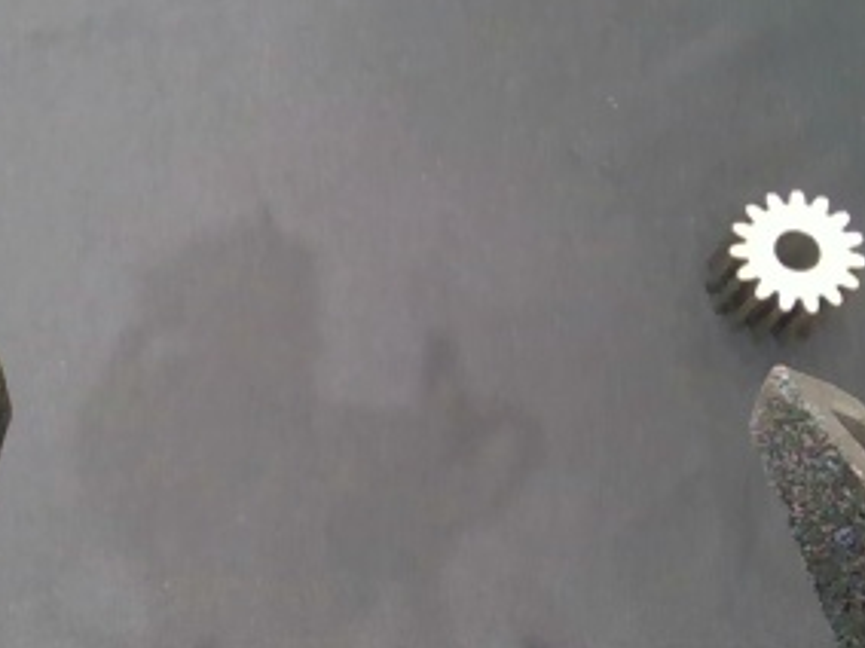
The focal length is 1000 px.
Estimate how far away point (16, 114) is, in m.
0.374
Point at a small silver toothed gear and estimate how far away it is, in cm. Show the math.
Position in the image: (784, 267)
Edges: (751, 325), (828, 204)
Span in the image = sqrt((828 - 751)^2 + (325 - 204)^2) = 143 px
Physical span: about 4.5 cm
Distance = focal length * physical span / span in the image = 1000 * 4.5 / 143 = 31.5 cm
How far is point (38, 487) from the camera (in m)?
0.335
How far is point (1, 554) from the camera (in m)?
0.330
